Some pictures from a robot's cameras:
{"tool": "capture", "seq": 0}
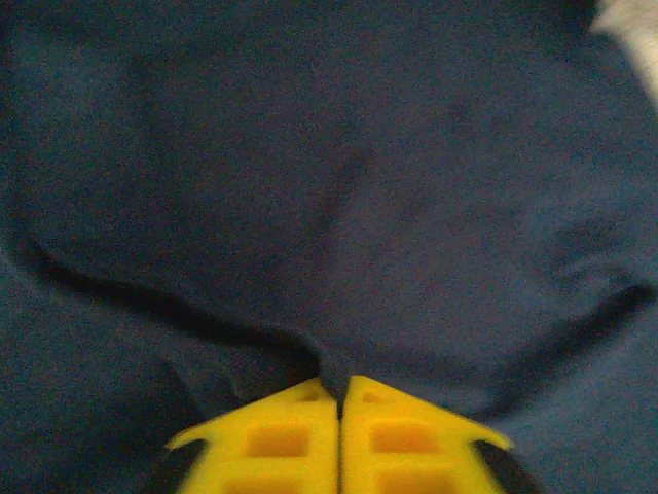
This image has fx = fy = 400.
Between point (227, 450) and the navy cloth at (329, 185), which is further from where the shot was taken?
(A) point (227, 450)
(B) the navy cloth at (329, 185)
(B) the navy cloth at (329, 185)
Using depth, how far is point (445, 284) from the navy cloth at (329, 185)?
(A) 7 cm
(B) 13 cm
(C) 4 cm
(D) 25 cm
(A) 7 cm
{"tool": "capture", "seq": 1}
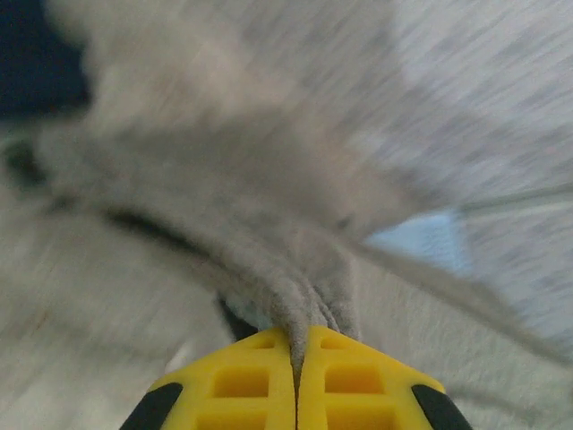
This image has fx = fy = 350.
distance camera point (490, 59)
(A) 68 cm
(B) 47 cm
(B) 47 cm
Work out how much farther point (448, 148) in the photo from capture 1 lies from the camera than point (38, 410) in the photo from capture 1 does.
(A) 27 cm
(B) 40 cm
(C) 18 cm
(B) 40 cm
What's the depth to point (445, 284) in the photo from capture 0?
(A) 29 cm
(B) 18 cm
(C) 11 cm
(B) 18 cm
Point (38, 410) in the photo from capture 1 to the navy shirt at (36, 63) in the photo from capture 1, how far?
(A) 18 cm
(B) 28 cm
(B) 28 cm
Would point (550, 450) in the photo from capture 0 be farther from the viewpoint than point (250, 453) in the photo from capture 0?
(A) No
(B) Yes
(B) Yes
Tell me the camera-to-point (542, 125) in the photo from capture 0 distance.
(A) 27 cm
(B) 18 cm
(B) 18 cm
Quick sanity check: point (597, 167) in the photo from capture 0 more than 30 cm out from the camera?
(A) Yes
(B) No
(B) No
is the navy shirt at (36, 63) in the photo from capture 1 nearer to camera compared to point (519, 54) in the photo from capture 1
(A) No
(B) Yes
(B) Yes
